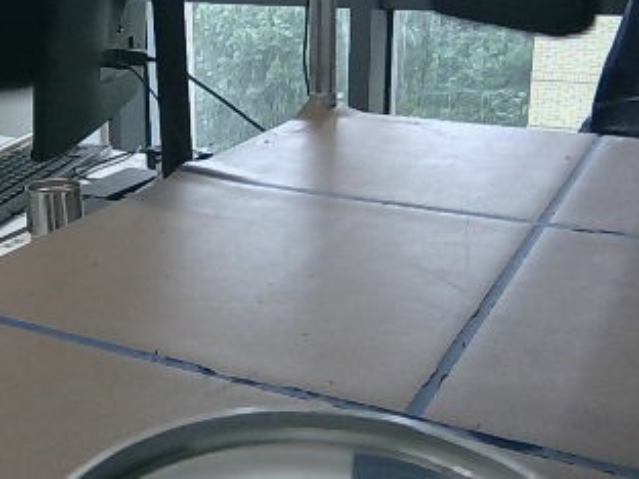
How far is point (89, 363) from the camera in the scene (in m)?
0.624

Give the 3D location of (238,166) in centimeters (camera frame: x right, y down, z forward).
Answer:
(-9.4, -8.4, 110.0)

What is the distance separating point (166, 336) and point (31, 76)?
462 mm

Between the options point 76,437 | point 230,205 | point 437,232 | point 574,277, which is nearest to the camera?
point 76,437

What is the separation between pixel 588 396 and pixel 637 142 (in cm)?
71.7

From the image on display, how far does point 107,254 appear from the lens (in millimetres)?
820

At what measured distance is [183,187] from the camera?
1.025 metres

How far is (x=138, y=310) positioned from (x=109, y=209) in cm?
26.0

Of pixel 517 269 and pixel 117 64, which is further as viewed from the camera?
pixel 117 64

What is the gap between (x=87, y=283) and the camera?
2.484ft

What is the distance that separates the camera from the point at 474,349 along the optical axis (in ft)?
2.166

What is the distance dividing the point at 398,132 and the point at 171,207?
0.433m

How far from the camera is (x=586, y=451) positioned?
54.0cm

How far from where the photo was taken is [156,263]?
0.800 m

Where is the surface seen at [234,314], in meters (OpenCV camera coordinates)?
(-0.063, 0.055, 0.703)

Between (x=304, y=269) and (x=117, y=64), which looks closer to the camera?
(x=304, y=269)

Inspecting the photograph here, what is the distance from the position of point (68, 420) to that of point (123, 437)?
4.0 cm

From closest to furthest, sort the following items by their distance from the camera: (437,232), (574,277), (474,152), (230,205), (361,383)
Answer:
(361,383)
(574,277)
(437,232)
(230,205)
(474,152)

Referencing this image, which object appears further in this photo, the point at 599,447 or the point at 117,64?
the point at 117,64

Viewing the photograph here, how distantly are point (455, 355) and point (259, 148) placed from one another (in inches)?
23.36

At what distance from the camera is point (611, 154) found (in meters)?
1.171

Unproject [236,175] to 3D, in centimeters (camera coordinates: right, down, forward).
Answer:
(-9.4, -7.3, 107.1)

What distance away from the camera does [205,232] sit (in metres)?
0.878
